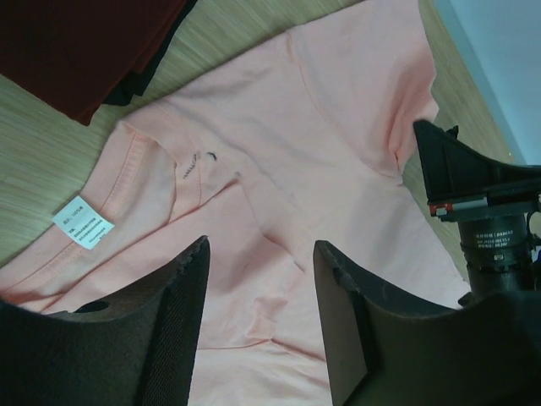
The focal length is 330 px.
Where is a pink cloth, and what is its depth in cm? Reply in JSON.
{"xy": [279, 152], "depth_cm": 31.4}
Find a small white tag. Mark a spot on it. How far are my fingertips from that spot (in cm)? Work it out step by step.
Where the fingertips would meet: at (263, 245), depth ≈ 14.9 cm
Small white tag: at (78, 219), depth ≈ 23.3 cm
Forward = object depth - fingertip depth = 23.3 - 14.9 = 8.4 cm
Right of the fingertips ≈ -13.3 cm
Down from the fingertips ≈ -0.8 cm
Total distance = √(forward² + right² + down²) = √(8.4² + (-13.3)² + (-0.8)²) = 15.8 cm
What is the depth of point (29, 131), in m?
0.211
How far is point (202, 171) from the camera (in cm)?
27.7
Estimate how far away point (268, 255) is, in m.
0.344
